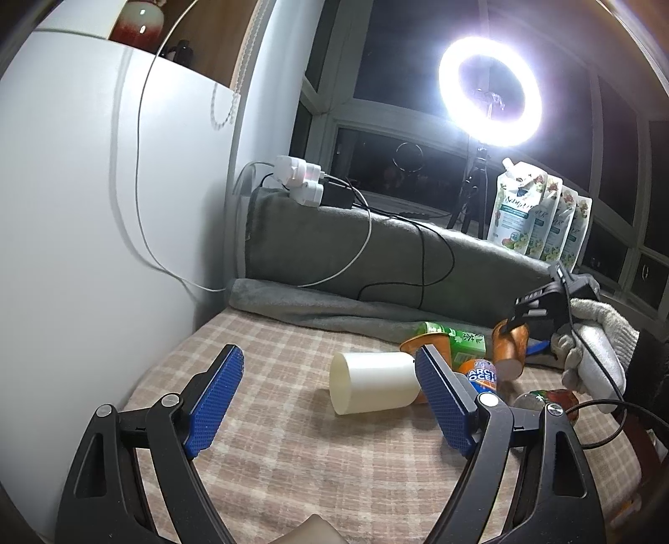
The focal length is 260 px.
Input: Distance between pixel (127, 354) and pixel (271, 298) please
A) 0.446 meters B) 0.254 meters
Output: B
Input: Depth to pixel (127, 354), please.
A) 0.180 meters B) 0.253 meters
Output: B
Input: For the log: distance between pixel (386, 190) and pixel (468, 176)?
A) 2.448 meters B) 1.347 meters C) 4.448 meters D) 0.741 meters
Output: D
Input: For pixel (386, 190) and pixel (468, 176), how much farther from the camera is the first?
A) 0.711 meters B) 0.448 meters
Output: A
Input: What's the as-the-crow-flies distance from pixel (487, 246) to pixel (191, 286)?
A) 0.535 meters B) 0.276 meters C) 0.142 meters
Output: A
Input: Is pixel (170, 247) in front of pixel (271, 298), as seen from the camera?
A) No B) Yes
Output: B
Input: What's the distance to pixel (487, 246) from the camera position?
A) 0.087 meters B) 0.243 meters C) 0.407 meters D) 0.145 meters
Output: C
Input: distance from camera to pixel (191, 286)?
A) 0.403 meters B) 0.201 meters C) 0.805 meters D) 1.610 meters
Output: A
